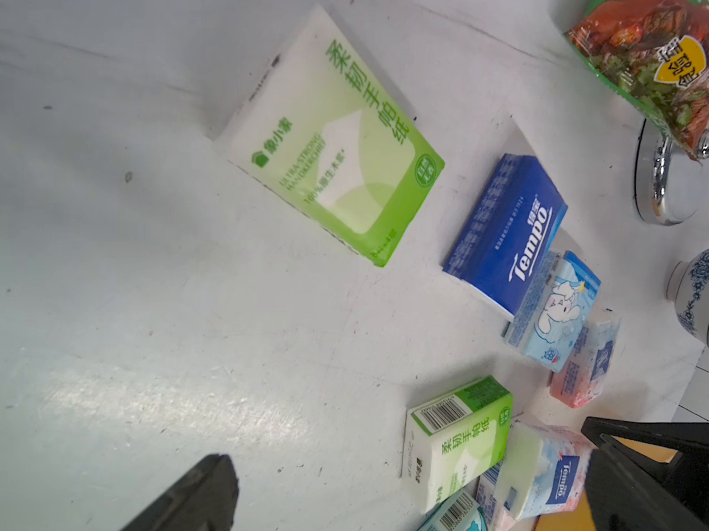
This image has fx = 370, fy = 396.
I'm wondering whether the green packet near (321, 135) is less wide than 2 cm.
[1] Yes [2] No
2
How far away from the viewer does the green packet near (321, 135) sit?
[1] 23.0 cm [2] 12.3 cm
2
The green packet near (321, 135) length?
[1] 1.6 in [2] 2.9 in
2
